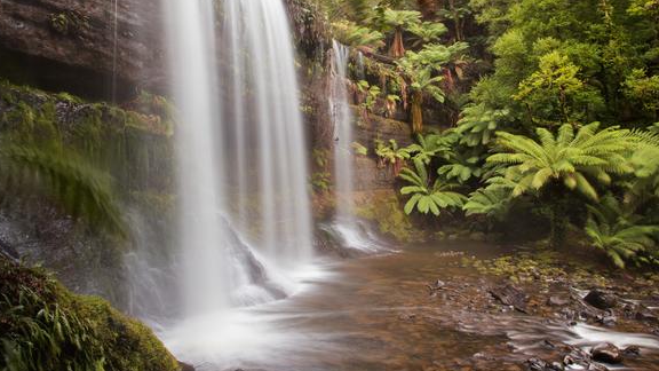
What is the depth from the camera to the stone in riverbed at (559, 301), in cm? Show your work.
Edge pixels: (547, 300), (569, 301)
Actual size parallel to the image plane ≈ 26.4 cm
Size in the image = √((569 − 547)² + (301 − 300)²) = 22 px
Focal length ≈ 450 px
Depth = focal length × actual size ÷ size in the image = 450 × 26.4 ÷ 22 = 540.0 cm
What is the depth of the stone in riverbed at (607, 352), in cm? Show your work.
Edge pixels: (590, 351), (621, 355)
Actual size parallel to the image plane ≈ 26.2 cm
Size in the image = √((621 − 590)² + (355 − 351)²) = 31 px
Depth = focal length × actual size ÷ size in the image = 450 × 26.2 ÷ 31 = 380.3 cm
